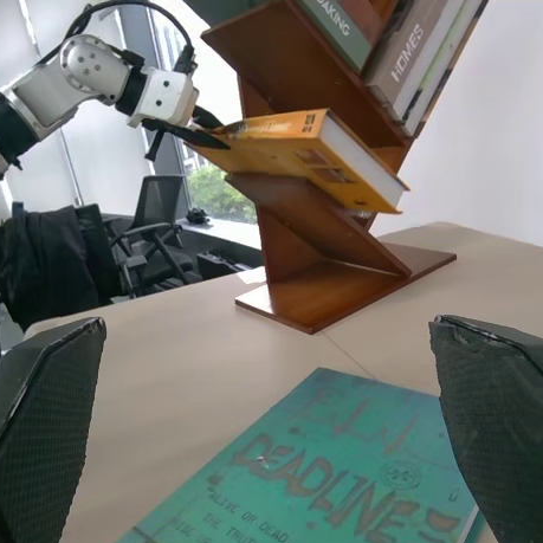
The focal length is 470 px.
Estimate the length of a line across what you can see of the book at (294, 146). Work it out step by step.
Real size ≈ 19.3 cm
Edge pixels: (226, 126), (400, 179)
Apparent size = √((400 − 226)² + (179 − 126)²) = 182 px
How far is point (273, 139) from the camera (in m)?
0.454
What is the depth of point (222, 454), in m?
0.349
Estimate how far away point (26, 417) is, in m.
0.065
